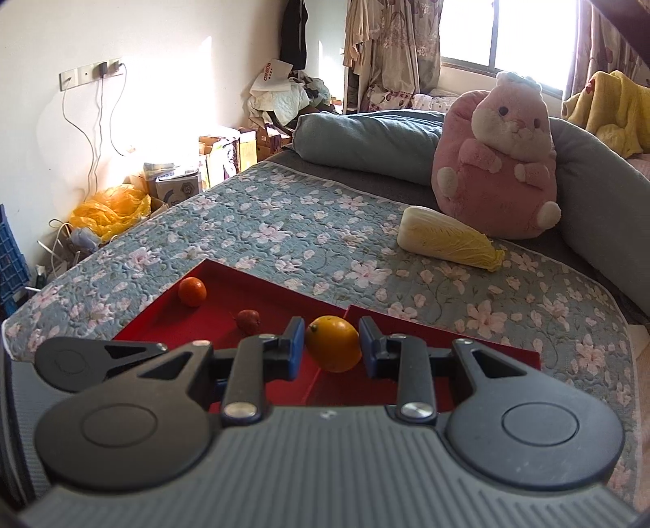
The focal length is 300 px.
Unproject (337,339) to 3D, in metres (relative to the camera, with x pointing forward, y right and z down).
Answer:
(0.139, 0.003, 0.042)

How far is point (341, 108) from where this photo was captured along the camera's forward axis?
7.237 feet

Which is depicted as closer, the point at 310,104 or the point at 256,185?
the point at 256,185

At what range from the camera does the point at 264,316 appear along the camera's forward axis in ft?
1.30

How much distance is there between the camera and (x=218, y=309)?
15.74 inches

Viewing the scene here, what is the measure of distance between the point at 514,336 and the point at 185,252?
22.22 inches

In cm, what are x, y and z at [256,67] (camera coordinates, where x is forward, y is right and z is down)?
(184.5, -53.2, -131.8)

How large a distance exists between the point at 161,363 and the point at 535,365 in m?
0.35

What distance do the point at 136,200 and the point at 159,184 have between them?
128 mm

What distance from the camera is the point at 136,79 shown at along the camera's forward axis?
1096mm

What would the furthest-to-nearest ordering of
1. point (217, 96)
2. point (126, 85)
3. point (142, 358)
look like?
point (217, 96) > point (126, 85) > point (142, 358)

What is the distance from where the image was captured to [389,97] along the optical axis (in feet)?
6.64

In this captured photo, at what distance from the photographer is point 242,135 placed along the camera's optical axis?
5.328 feet

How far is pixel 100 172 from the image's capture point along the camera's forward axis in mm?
1106

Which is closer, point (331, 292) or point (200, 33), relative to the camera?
point (331, 292)

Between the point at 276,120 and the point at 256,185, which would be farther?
the point at 276,120

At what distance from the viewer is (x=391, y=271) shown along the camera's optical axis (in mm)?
493

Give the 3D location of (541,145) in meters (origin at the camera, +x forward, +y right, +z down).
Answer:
(0.488, 0.440, -0.218)

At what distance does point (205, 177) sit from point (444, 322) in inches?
54.82

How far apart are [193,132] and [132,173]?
1.523ft

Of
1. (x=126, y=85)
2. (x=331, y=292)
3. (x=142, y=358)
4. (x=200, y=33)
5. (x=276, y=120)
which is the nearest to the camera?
(x=142, y=358)

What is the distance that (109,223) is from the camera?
1.03 meters

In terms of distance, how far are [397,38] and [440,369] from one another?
8.097 feet
